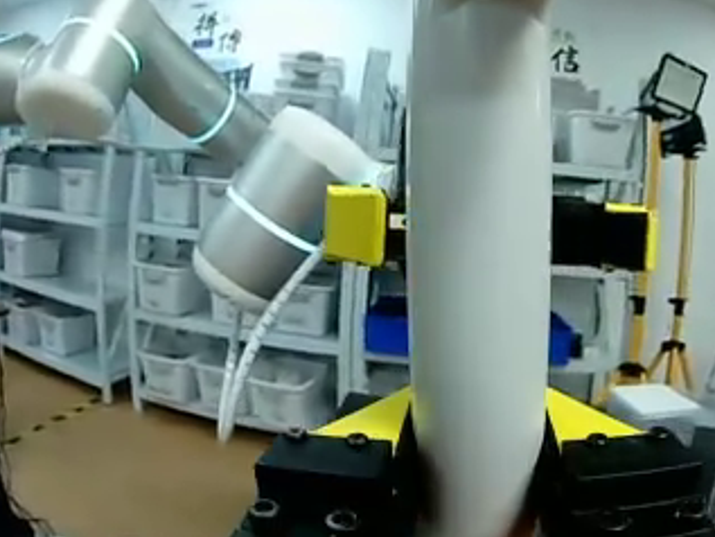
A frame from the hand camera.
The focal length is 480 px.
The spot at (109, 328) is how far from the camera in meters?
2.55m

Tell me the depth offset from the spot at (192, 224) to the spot at (89, 163). (Unit: meters)
0.51m

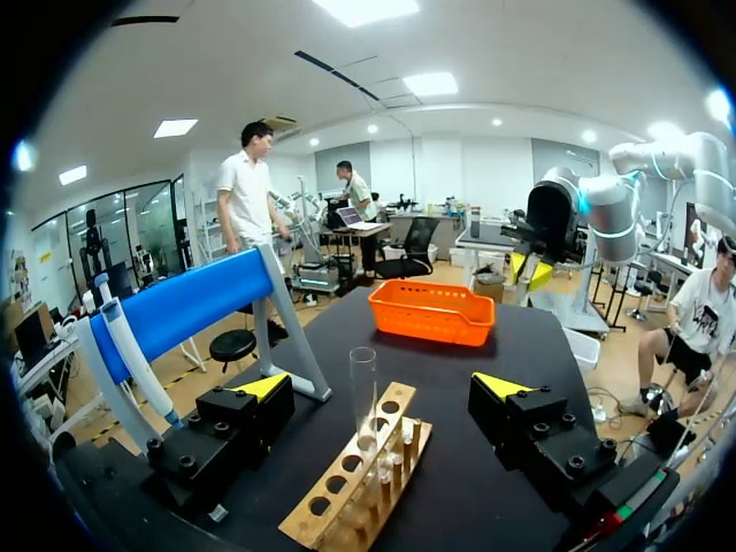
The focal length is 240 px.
The spot at (352, 148) is how far from the camera in meters?
5.29m

Tell me the depth offset from the spot at (501, 259) to the spot at (512, 129). (Unit: meters)
0.51m

